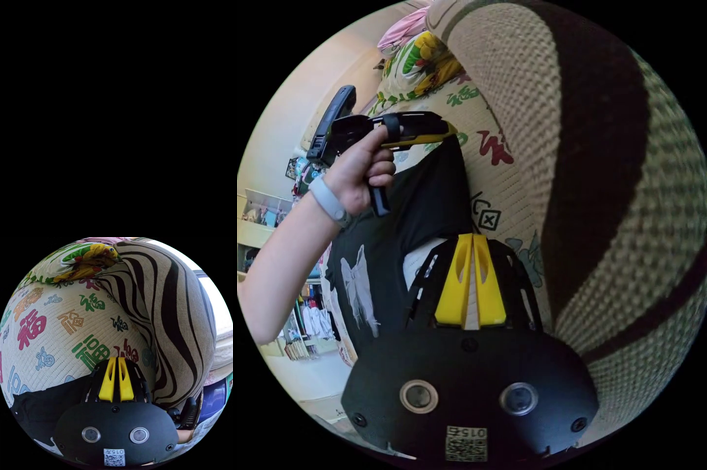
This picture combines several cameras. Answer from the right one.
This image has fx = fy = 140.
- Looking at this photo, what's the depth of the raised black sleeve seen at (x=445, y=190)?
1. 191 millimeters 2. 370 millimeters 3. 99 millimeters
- 1.
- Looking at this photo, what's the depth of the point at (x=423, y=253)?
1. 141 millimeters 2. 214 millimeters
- 2.
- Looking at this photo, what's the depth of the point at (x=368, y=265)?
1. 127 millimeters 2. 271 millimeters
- 2.
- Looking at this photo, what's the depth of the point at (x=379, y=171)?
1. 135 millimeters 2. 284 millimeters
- 1.
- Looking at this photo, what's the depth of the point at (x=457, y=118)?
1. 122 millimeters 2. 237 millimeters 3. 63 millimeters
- 2.
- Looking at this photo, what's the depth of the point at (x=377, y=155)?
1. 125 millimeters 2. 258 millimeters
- 1.
